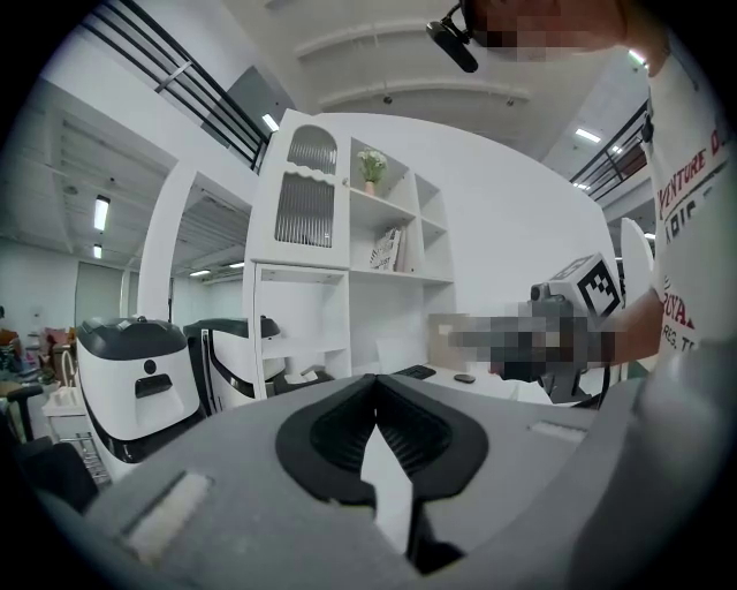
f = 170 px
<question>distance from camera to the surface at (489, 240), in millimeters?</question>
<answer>Approximately 816mm.</answer>
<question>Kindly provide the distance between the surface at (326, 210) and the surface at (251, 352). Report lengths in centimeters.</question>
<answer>Approximately 48.6cm.</answer>
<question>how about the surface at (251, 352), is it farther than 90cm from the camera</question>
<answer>Nope.</answer>
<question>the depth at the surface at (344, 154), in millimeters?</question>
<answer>Approximately 600mm.</answer>
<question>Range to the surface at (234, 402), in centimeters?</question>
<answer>Approximately 80.1cm.</answer>
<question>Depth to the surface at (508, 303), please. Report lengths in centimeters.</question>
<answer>Approximately 74.3cm.</answer>
